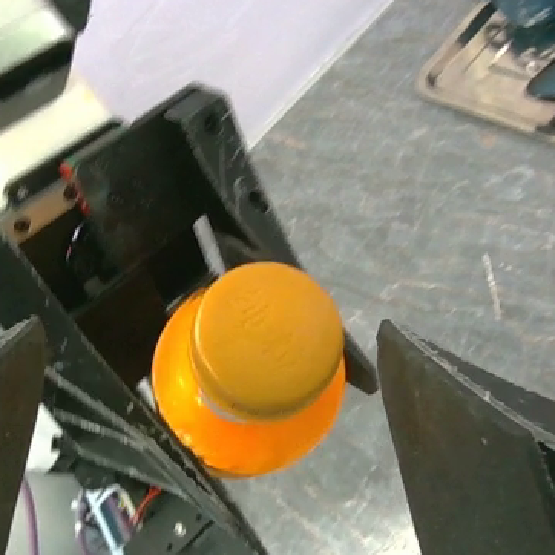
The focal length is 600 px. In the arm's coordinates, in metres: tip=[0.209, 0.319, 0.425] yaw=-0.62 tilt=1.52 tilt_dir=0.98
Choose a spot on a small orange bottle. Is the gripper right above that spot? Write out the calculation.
Small orange bottle: pixel (247, 373)
Spot straight below the gripper: (221, 342)
Offset right in the image ≈ 0.004 m
Offset up in the image ≈ -0.007 m
Image right, in the arm's axes = (cos(yaw), sin(yaw)) = (cos(-0.62), sin(-0.62)) = (0.814, -0.581)
Image up, in the arm's axes = (-sin(yaw), cos(yaw)) = (0.581, 0.814)
Move = offset right × image right + offset up × image up = 0.004 × (0.814, -0.581) + (-0.007) × (0.581, 0.814) = (-0.001, -0.008) m
Goal = tip + move = (0.209, 0.319) + (-0.001, -0.008) = (0.208, 0.311) m
Length of the move = √((-0.001)² + (-0.008)²) = 0.008 m
Lined up (within 0.02 m)? 0.008 < 0.02, so yes
